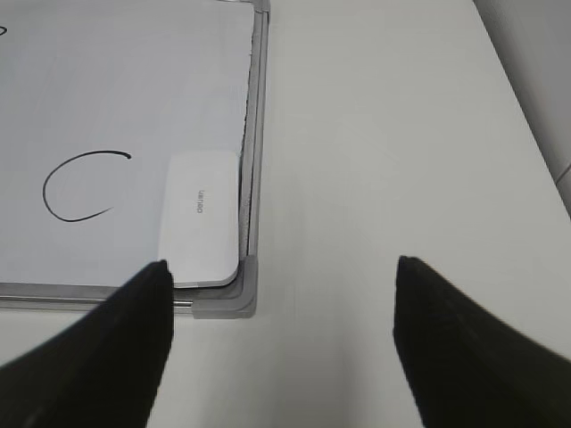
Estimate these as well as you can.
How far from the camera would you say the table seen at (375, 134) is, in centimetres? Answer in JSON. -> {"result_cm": 47.1}
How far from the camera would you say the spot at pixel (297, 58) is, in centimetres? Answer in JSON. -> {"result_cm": 54.0}
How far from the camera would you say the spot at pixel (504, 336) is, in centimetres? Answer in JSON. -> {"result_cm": 8.2}
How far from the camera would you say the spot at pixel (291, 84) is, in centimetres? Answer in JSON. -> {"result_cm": 51.1}
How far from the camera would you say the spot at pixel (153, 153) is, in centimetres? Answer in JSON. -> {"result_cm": 42.9}
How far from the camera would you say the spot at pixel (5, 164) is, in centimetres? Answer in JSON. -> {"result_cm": 41.2}
